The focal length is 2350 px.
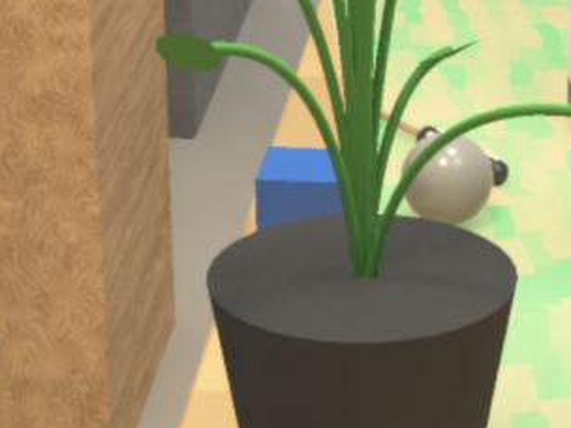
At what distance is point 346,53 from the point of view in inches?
30.19

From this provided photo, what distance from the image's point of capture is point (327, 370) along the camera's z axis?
2.500ft

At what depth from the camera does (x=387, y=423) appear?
0.772 m

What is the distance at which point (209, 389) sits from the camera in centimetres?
93.6

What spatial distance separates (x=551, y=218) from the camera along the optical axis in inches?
42.78

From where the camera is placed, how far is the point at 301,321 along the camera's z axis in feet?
2.524

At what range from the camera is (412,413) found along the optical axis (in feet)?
2.535
